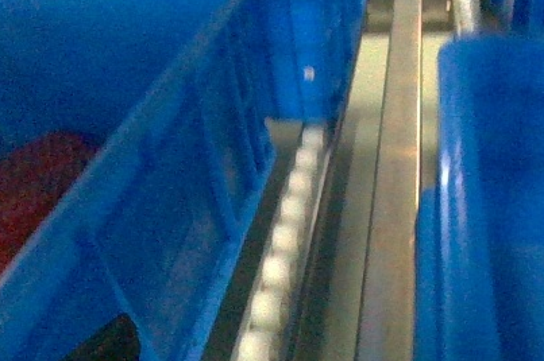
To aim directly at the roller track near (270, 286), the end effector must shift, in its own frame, down.
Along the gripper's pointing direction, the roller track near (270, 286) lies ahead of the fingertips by 0.260m.
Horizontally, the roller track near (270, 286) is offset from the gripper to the left.
